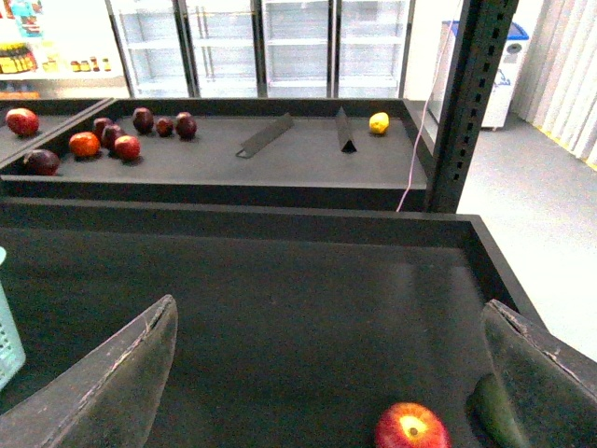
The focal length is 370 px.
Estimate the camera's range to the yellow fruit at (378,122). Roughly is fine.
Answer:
Looking through the camera, the yellow fruit at (378,122) is about 130cm away.
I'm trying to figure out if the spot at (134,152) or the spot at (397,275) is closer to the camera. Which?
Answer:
Of the spot at (397,275) and the spot at (134,152), the one nearer the lens is the spot at (397,275).
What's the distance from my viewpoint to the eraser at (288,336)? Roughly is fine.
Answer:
I can't find the eraser in this picture.
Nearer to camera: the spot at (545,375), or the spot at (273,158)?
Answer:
Between the spot at (545,375) and the spot at (273,158), the one more in the foreground is the spot at (545,375).
